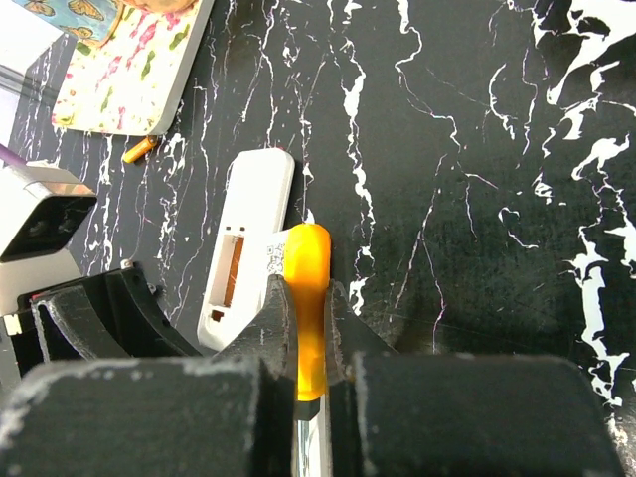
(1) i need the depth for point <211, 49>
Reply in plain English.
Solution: Estimated at 35.2 centimeters.
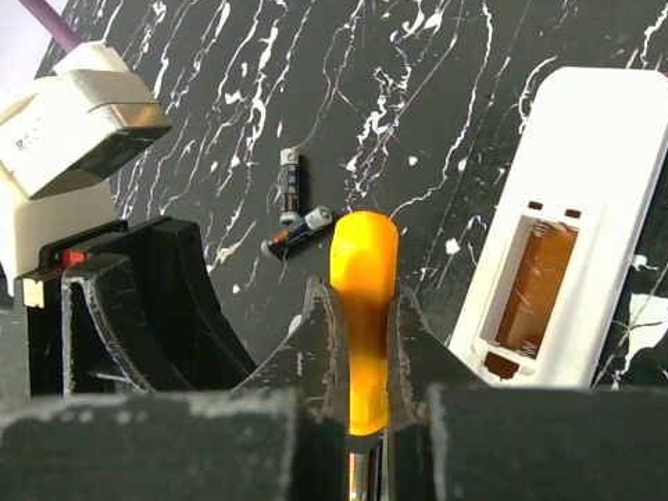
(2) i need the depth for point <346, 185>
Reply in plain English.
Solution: Estimated at 27.2 centimeters.
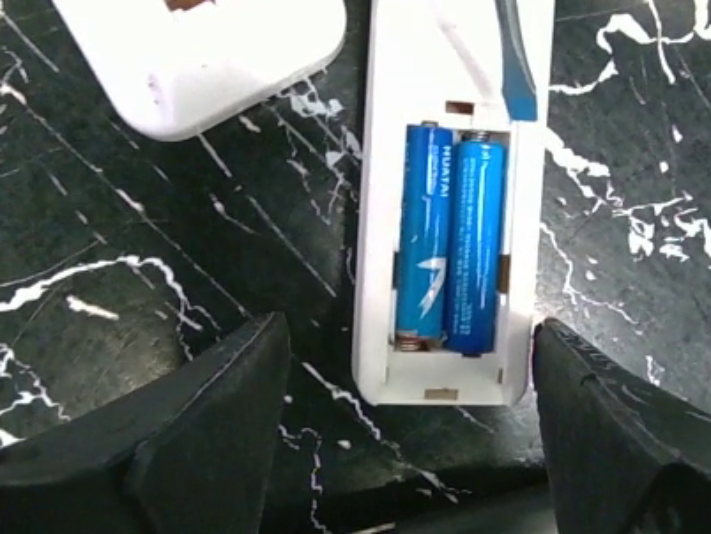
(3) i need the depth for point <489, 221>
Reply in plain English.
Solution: Estimated at 13.8 centimeters.
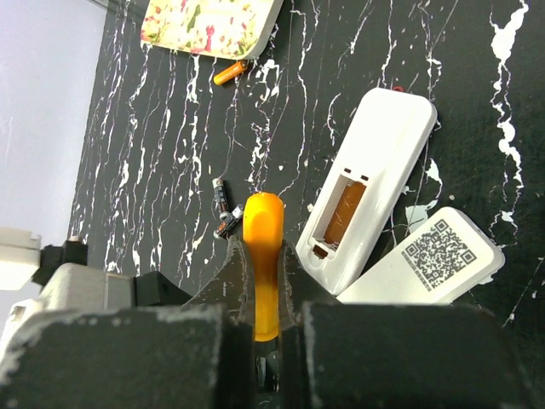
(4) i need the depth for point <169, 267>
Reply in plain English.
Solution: Estimated at 37.9 centimeters.
